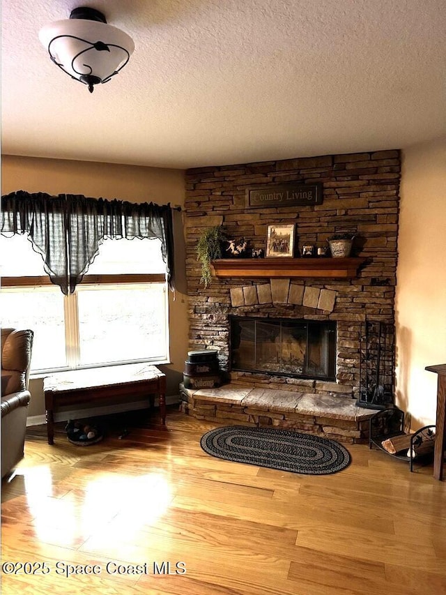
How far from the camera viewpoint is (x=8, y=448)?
274 cm

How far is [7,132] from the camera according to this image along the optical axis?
2938 mm

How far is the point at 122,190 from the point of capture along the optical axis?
12.8 feet

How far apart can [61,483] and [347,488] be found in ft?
6.26

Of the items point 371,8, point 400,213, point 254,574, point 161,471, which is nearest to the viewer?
point 371,8

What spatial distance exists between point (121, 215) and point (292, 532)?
9.60 ft

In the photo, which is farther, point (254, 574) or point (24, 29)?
point (254, 574)

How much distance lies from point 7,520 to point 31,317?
185 cm

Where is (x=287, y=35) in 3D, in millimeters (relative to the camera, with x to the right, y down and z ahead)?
(271, -1101, 1710)

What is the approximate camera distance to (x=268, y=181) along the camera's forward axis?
3867 millimetres

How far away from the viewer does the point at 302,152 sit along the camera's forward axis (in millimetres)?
3527

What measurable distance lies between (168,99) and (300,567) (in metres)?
2.60

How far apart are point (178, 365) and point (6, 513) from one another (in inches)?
82.7

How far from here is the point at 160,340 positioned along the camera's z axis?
4.23 metres

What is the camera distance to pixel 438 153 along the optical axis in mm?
3133

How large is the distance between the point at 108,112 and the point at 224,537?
2.60 m

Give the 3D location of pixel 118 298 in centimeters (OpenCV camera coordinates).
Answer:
(-103, 1, 403)

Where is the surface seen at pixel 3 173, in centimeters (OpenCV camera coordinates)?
(-194, -110, 360)

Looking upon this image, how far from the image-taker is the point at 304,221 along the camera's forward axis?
12.4 ft

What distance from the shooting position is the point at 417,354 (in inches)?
132

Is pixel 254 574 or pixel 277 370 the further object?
pixel 277 370

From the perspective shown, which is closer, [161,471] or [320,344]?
[161,471]

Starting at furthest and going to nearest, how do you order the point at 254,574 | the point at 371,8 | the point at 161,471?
the point at 161,471 > the point at 254,574 > the point at 371,8
